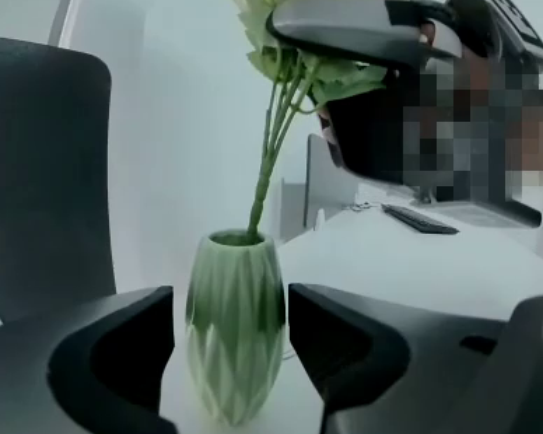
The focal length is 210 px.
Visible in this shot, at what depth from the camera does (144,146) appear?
0.771 ft

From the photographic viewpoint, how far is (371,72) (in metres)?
0.103

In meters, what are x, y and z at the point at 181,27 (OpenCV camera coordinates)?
(-0.137, -0.310, 0.241)

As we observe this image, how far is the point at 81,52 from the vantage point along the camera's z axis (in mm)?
88

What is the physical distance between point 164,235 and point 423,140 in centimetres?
31.4

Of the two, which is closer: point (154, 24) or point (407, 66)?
point (407, 66)

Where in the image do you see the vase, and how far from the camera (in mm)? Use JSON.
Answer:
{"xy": [234, 339], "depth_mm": 82}

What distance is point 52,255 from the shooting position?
0.102m

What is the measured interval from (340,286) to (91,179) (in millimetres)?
323

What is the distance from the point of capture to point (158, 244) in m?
0.280

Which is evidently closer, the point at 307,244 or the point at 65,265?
the point at 65,265

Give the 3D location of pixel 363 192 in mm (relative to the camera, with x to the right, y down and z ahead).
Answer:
(555, -137, 1255)

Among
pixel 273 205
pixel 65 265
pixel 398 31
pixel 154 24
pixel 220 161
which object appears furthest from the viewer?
pixel 273 205

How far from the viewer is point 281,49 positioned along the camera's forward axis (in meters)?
0.101

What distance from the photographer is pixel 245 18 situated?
9.3cm

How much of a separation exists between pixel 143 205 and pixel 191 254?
0.127 meters

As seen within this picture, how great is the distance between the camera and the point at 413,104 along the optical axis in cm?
10.8

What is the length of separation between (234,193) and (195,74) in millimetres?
243
